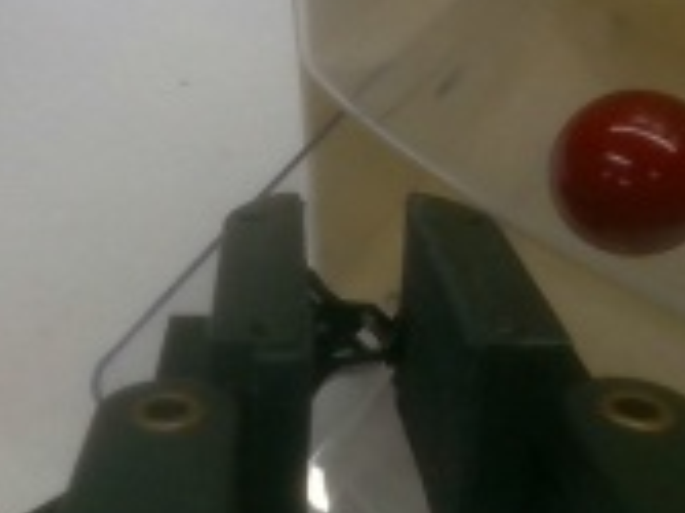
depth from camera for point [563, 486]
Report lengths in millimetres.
70 mm.
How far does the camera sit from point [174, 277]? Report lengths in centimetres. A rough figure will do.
25 cm.
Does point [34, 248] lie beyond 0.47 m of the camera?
No.
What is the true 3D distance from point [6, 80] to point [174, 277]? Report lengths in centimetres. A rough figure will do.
10 cm.
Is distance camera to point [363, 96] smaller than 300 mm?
Yes.
